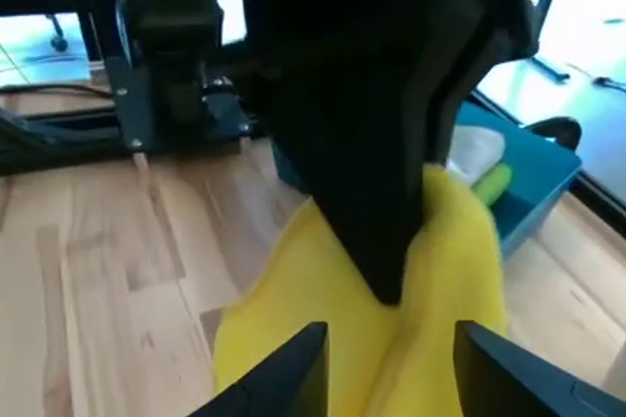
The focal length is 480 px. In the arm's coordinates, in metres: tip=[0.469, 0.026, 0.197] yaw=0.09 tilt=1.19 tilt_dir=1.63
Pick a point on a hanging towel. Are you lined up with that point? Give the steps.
Hanging towel: pixel (382, 325)
Where the gripper would land if lowered vertically: (384, 392)
Offset right in the picture ≈ 0.001 m
Offset up in the picture ≈ 0.023 m
Picture right, in the arm's axes = (cos(yaw), sin(yaw)) = (cos(0.09), sin(0.09)) = (0.996, 0.090)
Picture up, in the arm's axes = (-sin(yaw), cos(yaw)) = (-0.090, 0.996)
Move = offset right × picture right + offset up × picture up = 0.001 × (0.996, 0.090) + 0.023 × (-0.090, 0.996) = (-0.001, 0.023) m
Target = tip + move = (0.469, 0.026) + (-0.001, 0.023) = (0.468, 0.049) m
Distance to move = √((-0.001)² + 0.023²) = 0.023 m
Lined up (within 0.02 m)? 0.023 ≥ 0.02, so no
